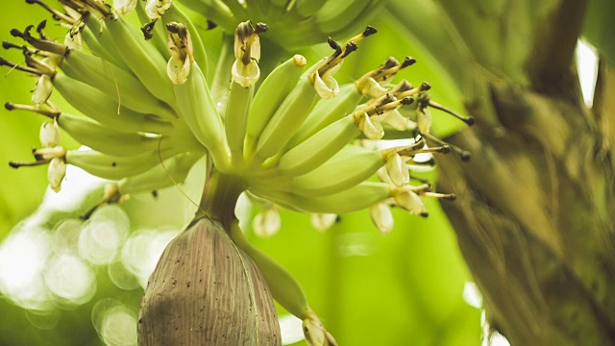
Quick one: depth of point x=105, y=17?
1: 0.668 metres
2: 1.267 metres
1
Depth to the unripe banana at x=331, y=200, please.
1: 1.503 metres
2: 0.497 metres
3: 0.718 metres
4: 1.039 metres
3
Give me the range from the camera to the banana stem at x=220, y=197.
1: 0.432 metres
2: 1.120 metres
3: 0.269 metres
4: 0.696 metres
4
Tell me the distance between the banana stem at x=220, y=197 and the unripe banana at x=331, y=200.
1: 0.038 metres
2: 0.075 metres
2
